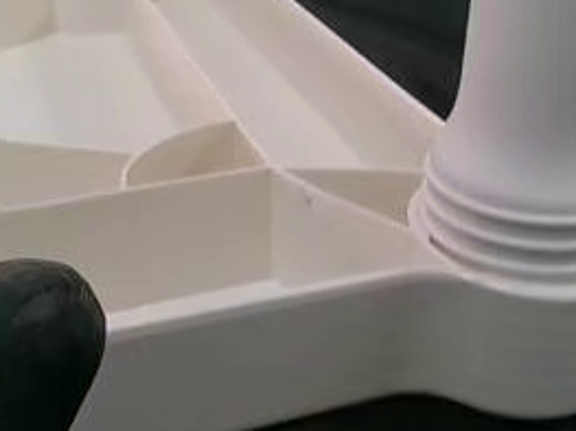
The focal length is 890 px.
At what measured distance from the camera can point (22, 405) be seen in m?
0.075

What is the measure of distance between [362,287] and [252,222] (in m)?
0.052

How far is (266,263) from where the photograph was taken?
0.228 m

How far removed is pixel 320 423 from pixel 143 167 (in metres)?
0.082

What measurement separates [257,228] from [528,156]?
7.6 centimetres

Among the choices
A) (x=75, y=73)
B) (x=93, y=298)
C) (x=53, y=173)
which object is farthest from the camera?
(x=75, y=73)

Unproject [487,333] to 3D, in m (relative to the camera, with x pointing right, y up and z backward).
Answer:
(0.041, -0.025, -0.184)

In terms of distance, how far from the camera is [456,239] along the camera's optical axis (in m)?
0.185

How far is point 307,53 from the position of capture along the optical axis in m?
0.329

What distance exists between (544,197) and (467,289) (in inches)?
0.95

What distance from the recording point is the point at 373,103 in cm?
27.6

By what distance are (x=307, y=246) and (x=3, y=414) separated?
15.1 cm

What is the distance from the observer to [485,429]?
0.192 m

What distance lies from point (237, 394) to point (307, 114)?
0.525ft

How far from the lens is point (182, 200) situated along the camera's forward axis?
212mm

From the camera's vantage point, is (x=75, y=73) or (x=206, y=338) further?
(x=75, y=73)

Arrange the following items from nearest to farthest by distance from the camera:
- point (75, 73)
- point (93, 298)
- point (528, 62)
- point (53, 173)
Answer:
point (93, 298) < point (528, 62) < point (53, 173) < point (75, 73)

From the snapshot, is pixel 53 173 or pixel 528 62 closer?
pixel 528 62

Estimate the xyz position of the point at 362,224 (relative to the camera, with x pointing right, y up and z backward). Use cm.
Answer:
(1.7, -0.2, -20.7)

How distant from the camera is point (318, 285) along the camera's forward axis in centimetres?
17.7

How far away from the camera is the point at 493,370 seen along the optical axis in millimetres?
187

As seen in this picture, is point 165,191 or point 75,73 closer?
point 165,191

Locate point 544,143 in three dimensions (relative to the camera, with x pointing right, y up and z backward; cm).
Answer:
(5.0, 1.4, -17.3)
